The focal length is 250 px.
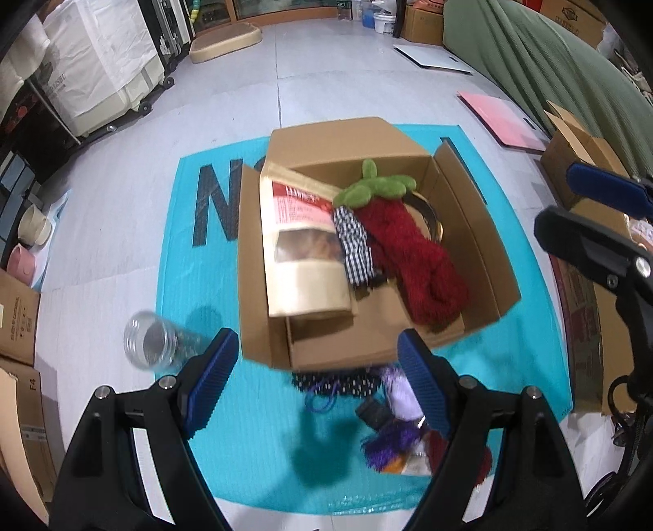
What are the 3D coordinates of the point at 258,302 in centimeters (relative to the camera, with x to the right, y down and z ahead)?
(-5.5, 3.6, 22.2)

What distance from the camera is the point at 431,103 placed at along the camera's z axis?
1.742ft

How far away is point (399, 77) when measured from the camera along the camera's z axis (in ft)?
1.98

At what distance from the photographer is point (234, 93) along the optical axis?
23.91 inches

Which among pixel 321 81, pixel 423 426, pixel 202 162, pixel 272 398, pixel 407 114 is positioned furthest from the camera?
pixel 321 81

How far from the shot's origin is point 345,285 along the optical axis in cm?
27.2

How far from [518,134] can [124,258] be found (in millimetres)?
988

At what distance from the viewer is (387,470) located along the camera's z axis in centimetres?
20.6

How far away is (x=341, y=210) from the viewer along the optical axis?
30.1 centimetres

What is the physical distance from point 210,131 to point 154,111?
1.417 feet

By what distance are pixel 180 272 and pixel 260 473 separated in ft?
1.03

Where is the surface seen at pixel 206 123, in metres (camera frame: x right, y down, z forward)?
(-0.295, -0.364, 0.542)

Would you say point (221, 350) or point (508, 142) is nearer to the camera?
point (221, 350)

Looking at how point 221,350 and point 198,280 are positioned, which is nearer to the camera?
point 221,350

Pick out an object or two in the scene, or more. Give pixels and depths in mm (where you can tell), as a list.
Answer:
- checked cloth (355,249): 285 mm
- pink board (502,119): 486 mm
- teal mat (253,409): 270 mm
- clear jar (151,347)
- snack pouch (302,249): 263 mm
- green sofa cover (551,61)

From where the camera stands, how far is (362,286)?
0.32m

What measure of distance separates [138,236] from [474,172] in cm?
67.1

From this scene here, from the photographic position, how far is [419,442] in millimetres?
213
